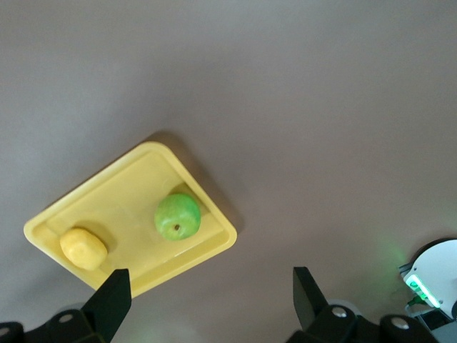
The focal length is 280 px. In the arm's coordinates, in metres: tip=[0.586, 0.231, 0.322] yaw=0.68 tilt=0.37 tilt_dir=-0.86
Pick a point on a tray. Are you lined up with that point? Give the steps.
Tray: at (128, 193)
Where the gripper would land: (217, 115)
Error right in the image ≈ -0.169 m
Error up in the image ≈ -0.140 m
Image right, in the arm's axes = (cos(yaw), sin(yaw)) = (cos(0.68), sin(0.68)) = (0.778, 0.629)
Image up, in the arm's axes = (-sin(yaw), cos(yaw)) = (-0.629, 0.778)
Move = error right × image right + error up × image up = -0.169 × (0.778, 0.629) + (-0.140) × (-0.629, 0.778) = (-0.043, -0.215) m
Goal = tip + move = (0.586, 0.231) + (-0.043, -0.215) = (0.543, 0.016) m
Distance to move = √((-0.043)² + (-0.215)²) = 0.219 m
Lined up (within 0.02 m)? 0.219 ≥ 0.02, so no
